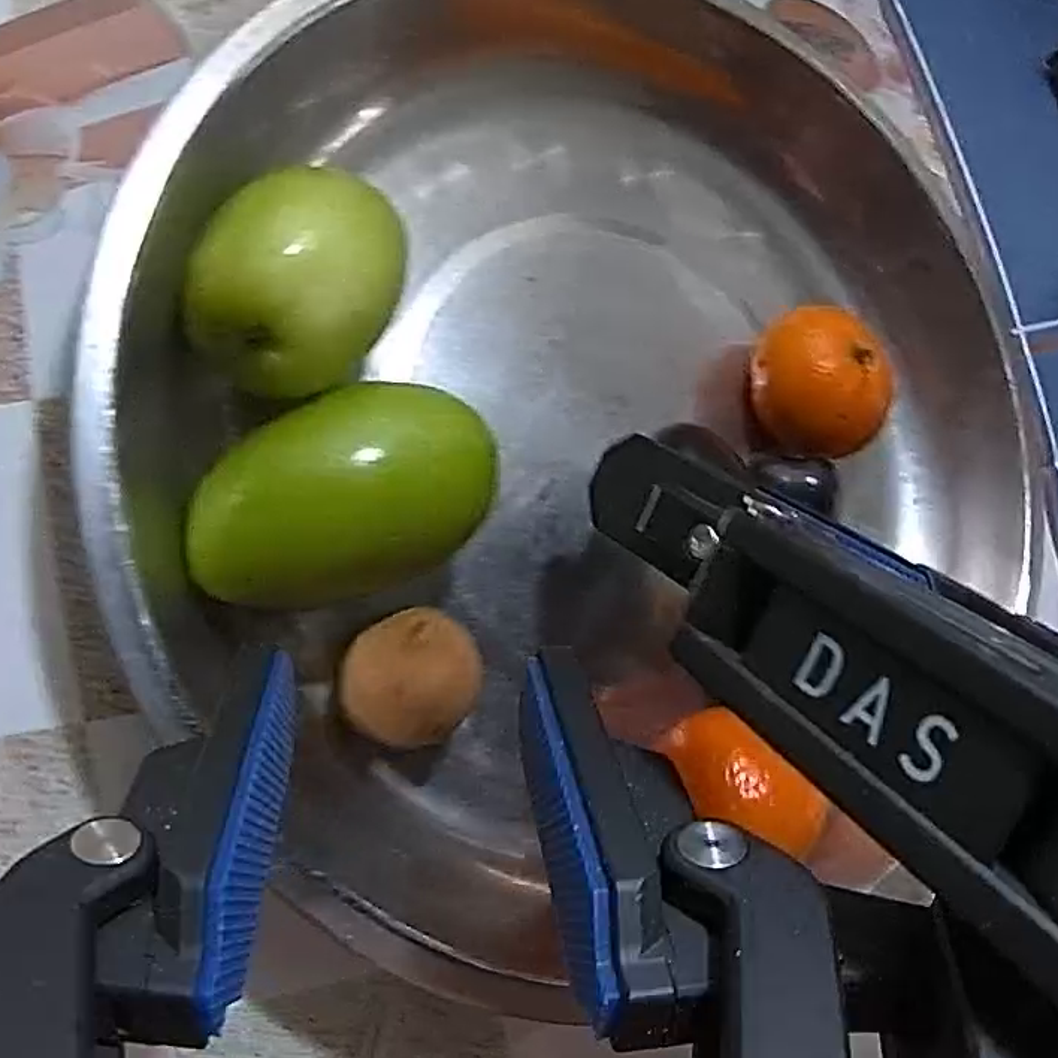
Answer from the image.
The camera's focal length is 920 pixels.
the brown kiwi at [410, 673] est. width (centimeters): 2.6
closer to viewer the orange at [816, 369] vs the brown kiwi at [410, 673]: brown kiwi
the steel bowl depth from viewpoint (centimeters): 22.2
